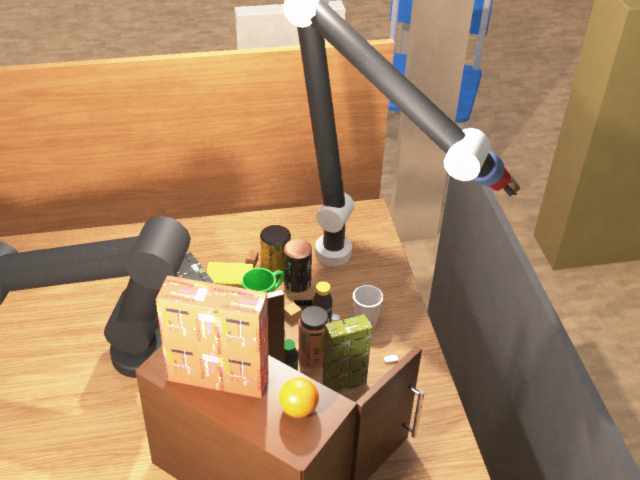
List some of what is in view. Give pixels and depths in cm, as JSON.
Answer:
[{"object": "can", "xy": [273, 247], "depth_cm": 206.9}, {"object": "jar", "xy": [312, 336], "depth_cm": 185.4}]

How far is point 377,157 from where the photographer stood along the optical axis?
2.376 metres

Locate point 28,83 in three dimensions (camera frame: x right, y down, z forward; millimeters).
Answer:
(-681, -365, 2031)

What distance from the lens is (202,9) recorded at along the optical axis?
16.612 feet

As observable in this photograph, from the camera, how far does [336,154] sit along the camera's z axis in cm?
198.4

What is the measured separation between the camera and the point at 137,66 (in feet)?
6.740

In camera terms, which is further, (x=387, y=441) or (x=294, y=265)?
(x=294, y=265)

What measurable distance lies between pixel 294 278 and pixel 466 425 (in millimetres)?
529

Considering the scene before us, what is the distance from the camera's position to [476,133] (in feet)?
5.421

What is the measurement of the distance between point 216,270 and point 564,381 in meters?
0.849

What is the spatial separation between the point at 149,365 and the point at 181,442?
0.533 ft

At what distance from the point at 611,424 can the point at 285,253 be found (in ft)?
2.653

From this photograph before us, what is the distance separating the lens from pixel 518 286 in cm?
196.8

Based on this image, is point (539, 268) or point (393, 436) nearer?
point (393, 436)

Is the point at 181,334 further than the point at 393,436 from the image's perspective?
No

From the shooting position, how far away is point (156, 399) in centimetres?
156.0

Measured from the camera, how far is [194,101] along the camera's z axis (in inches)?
84.56

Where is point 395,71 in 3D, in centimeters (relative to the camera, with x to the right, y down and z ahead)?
(14.7, -32.8, 169.3)
